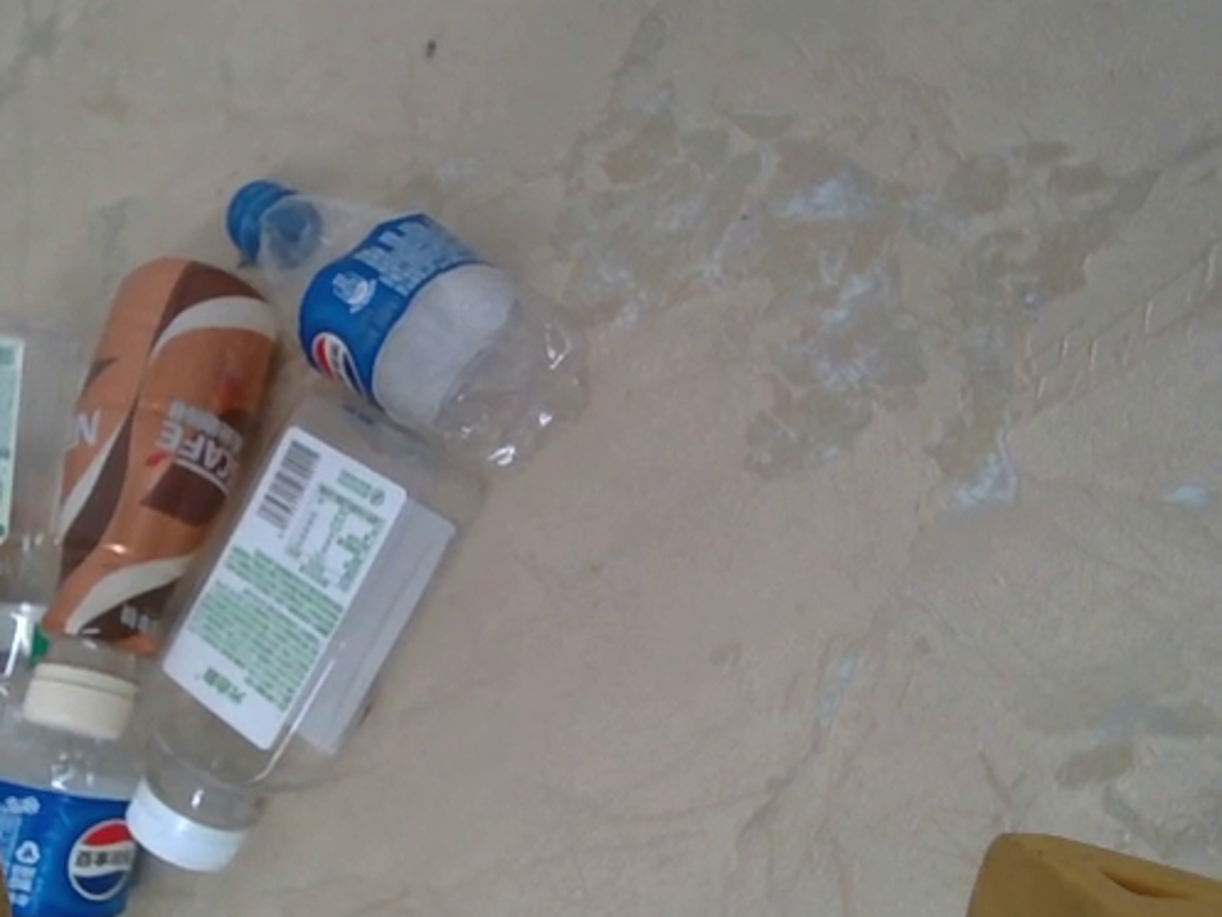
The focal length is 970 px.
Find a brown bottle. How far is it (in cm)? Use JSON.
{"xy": [181, 368], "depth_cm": 32.4}
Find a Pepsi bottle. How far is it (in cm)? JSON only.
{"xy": [60, 780], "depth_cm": 32.1}
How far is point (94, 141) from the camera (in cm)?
44.8
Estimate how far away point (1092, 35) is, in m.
0.279
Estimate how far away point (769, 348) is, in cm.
30.2
